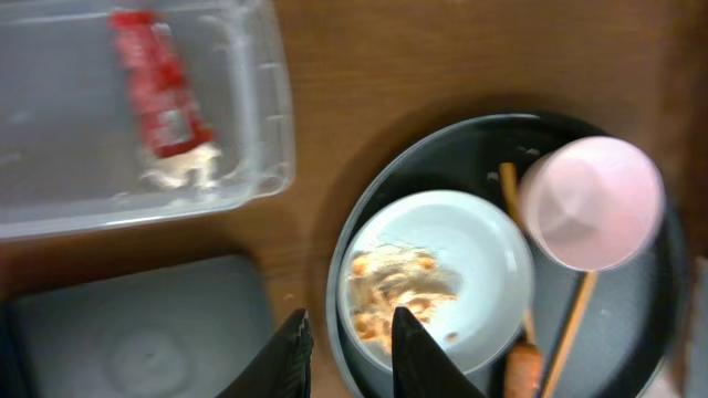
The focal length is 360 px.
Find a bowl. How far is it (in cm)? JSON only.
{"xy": [591, 191], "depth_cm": 36.0}
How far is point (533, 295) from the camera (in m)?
0.370
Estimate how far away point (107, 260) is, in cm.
33.7
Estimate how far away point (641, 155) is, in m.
0.312
